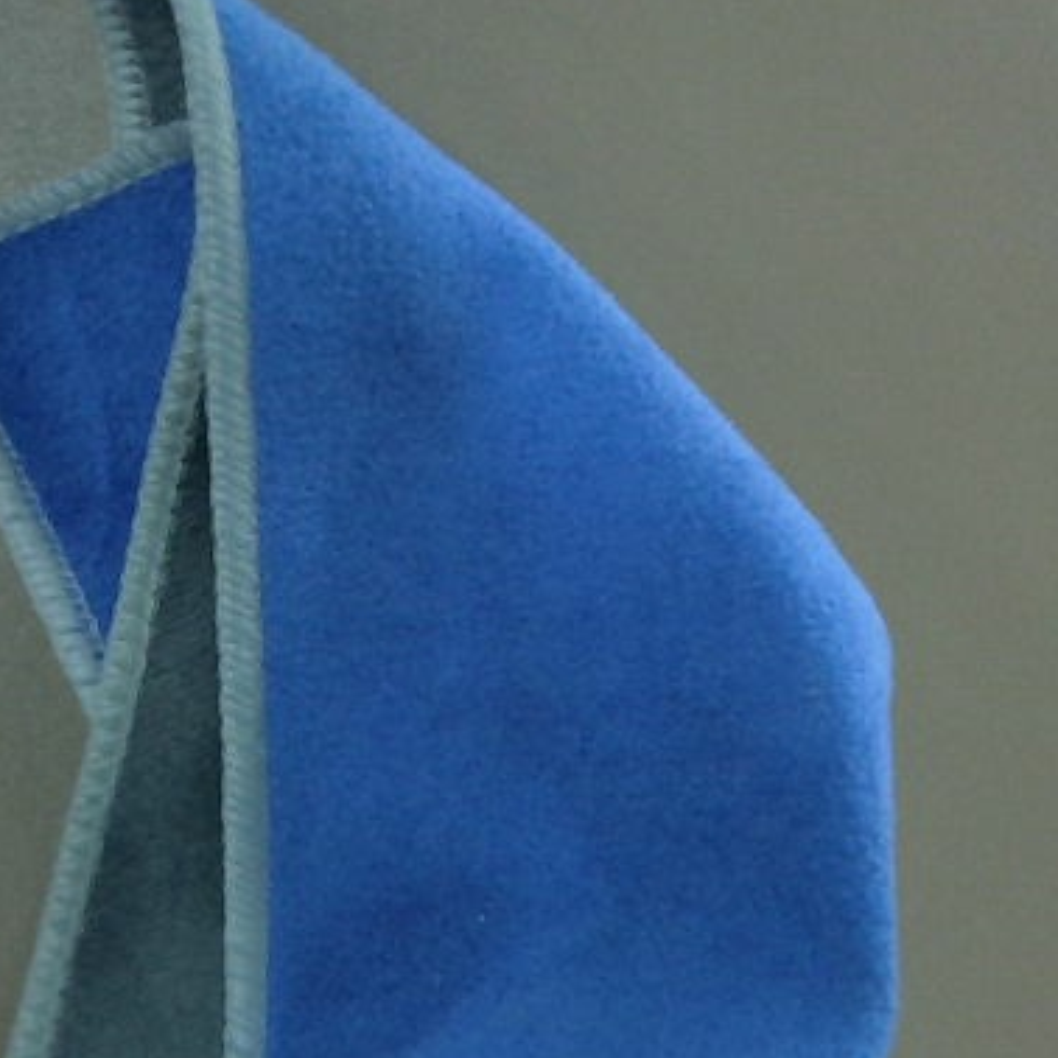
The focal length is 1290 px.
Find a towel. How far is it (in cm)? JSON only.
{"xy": [454, 1006], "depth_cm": 20.3}
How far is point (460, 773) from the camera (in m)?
0.200
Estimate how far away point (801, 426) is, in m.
0.225
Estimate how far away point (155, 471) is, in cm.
19.0
